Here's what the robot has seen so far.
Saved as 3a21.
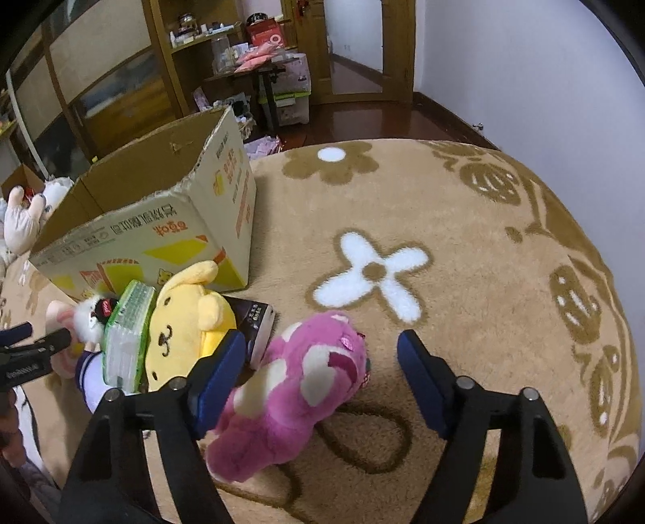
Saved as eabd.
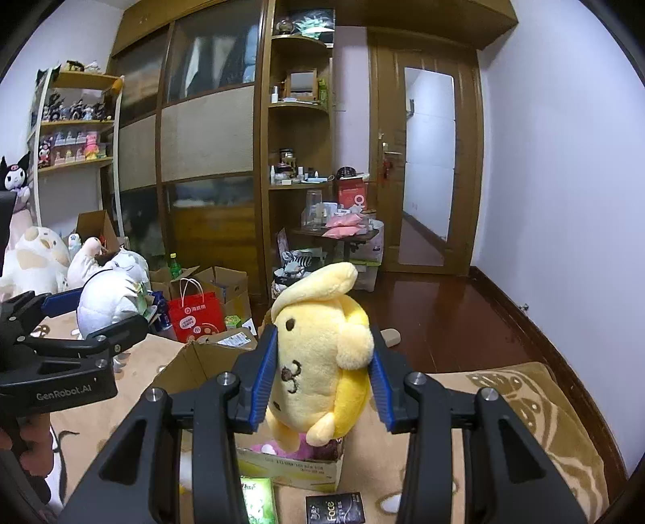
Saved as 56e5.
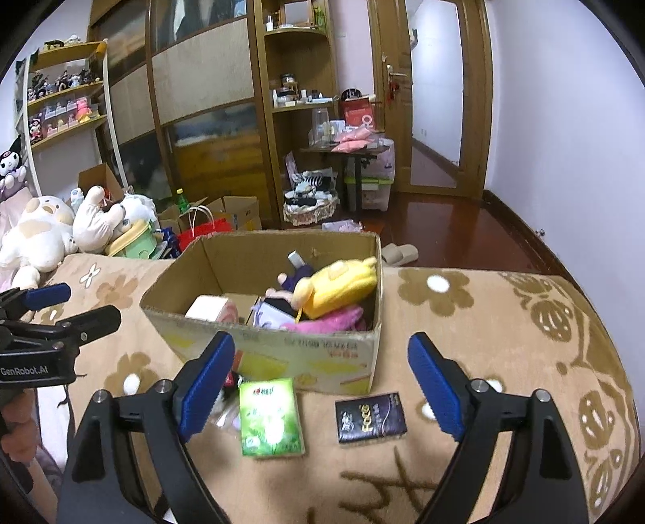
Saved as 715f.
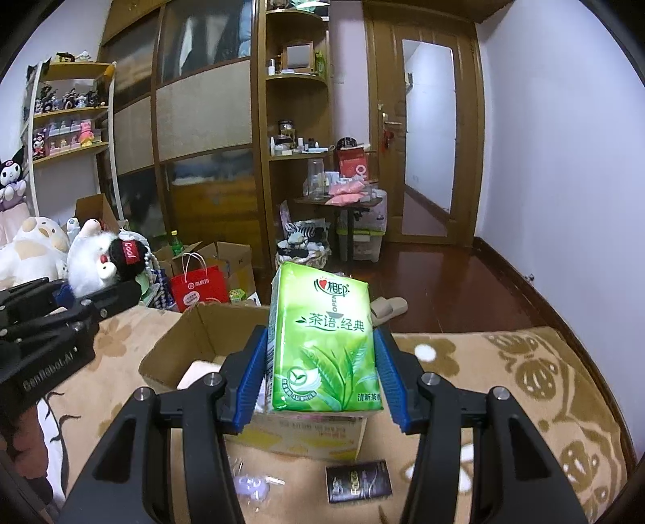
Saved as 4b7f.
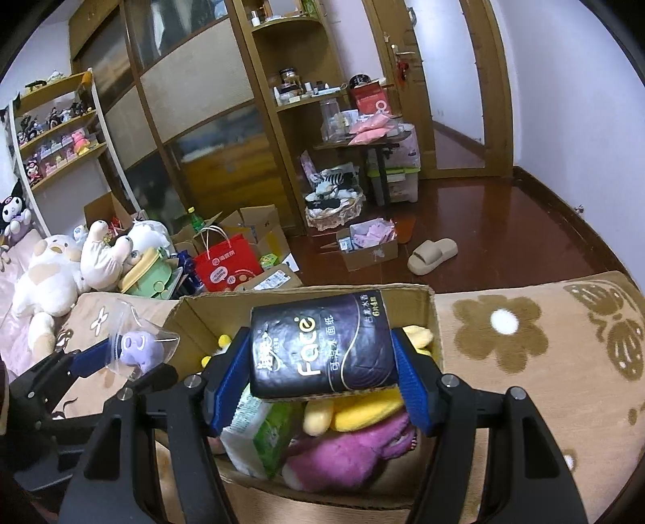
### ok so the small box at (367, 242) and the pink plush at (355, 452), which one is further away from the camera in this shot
The small box

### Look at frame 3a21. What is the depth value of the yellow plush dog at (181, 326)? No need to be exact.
12 cm

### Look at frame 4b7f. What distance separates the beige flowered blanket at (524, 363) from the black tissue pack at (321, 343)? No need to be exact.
22 cm

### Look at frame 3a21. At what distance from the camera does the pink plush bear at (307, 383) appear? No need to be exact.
10 cm

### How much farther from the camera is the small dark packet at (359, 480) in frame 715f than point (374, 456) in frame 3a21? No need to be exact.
6 cm

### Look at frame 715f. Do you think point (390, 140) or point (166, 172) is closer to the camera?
Point (166, 172)

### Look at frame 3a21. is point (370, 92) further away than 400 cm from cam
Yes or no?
No

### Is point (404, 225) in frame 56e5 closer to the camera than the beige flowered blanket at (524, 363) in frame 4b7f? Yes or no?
No

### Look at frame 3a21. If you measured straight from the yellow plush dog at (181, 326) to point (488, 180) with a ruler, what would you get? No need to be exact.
35 cm

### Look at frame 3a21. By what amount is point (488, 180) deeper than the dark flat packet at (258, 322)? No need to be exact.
9 cm

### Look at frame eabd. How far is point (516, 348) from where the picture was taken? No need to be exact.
103 cm

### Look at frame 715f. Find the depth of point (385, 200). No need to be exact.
142 cm

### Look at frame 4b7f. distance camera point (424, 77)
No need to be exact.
114 cm

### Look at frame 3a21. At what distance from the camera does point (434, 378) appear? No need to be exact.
7 cm

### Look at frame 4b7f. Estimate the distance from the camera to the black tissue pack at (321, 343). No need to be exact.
10 cm

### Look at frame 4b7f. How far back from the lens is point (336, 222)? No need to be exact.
111 cm

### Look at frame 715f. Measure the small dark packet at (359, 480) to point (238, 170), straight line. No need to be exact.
141 cm

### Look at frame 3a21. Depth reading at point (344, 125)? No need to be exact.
133 cm

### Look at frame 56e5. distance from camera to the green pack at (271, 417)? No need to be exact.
18 cm

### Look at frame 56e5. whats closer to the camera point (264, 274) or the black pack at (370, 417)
The black pack at (370, 417)

